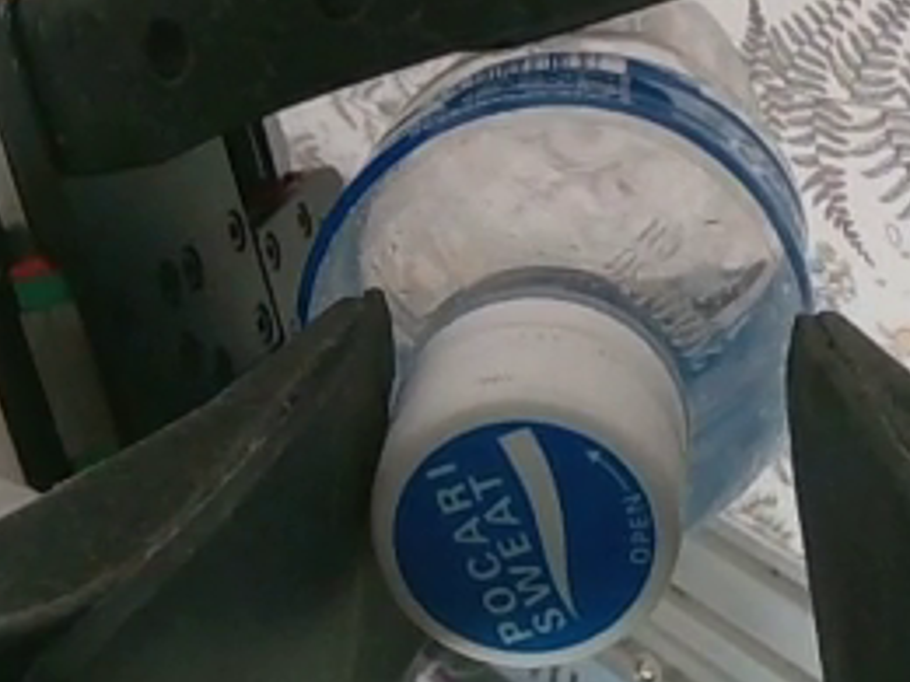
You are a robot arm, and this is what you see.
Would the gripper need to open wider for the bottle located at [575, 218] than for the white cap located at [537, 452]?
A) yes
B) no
A
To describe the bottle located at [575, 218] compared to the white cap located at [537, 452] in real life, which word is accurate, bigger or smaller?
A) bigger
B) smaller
A
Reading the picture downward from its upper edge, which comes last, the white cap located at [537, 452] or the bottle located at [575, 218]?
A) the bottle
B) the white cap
B
